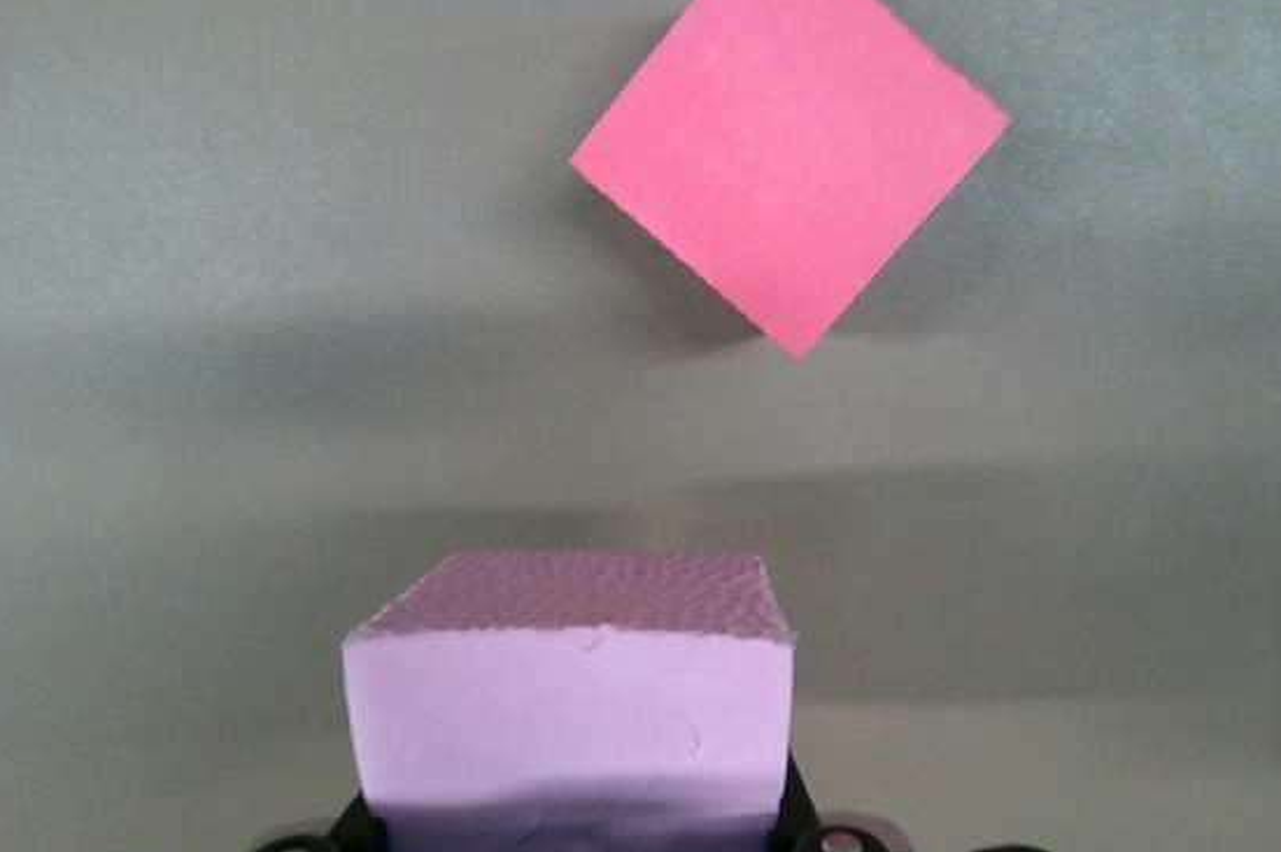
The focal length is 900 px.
The true width of the placed pink foam cube at [783, 140] is 58 millimetres.
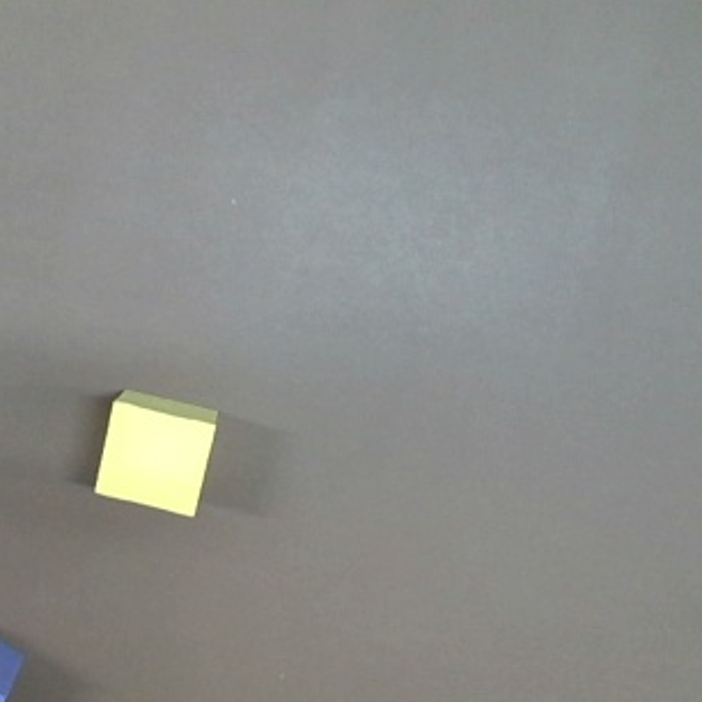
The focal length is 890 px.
The true width of the yellow block is 61 millimetres.
